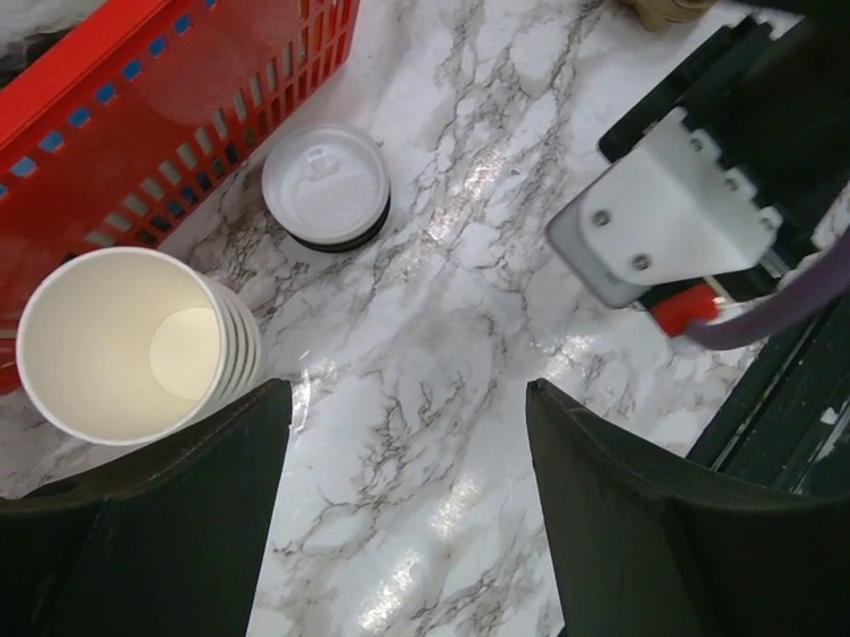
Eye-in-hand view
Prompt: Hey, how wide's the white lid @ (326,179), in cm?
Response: Approximately 9.2 cm.

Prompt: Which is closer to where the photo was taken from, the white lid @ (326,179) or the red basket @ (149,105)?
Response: That would be the red basket.

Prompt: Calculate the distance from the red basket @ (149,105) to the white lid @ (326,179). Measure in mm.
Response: 151 mm or so.

